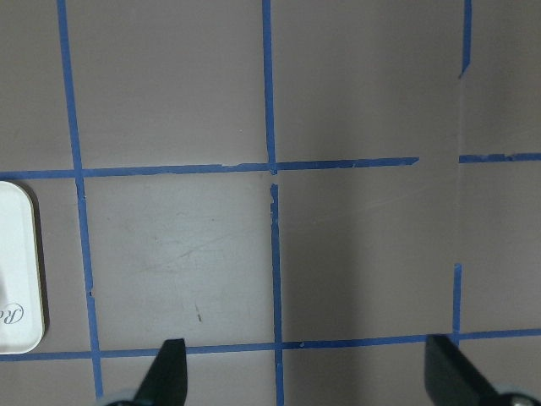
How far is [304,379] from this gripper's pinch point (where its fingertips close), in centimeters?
41.8

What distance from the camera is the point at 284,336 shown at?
20.69 inches

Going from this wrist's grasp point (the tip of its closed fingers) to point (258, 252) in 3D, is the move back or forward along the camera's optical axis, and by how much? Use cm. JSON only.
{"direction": "forward", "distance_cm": 34.9}

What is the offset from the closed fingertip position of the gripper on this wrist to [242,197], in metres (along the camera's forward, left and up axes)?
(0.338, 0.052, 0.066)

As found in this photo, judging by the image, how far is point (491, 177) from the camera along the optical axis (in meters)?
0.506

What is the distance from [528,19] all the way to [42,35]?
23.23 inches

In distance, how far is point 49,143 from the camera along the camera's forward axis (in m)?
0.481

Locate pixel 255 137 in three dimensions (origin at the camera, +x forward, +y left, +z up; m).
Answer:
(0.488, 0.021, 0.084)

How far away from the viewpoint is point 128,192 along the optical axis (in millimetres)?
493

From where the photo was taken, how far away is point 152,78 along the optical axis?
47.5 cm

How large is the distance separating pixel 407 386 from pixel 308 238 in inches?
9.94

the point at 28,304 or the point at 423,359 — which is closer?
the point at 28,304

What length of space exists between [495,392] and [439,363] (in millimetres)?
21

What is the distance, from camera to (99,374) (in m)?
0.525

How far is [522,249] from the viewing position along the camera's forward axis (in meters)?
0.521

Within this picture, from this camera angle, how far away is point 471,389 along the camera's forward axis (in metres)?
0.111

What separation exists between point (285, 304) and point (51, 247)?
1.012 feet

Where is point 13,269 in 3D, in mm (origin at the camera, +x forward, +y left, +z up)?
(497, 329, -82)

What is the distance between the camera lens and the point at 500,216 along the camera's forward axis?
0.514 m

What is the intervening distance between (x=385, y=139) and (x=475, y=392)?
416 mm

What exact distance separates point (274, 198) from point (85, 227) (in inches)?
9.52

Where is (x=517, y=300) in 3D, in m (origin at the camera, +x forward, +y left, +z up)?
(0.531, -0.332, -0.131)

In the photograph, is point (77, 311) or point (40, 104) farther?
point (77, 311)

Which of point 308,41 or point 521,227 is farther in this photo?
point 521,227

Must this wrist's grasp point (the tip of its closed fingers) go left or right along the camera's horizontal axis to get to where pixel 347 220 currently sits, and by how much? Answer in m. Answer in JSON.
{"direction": "right", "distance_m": 0.084}
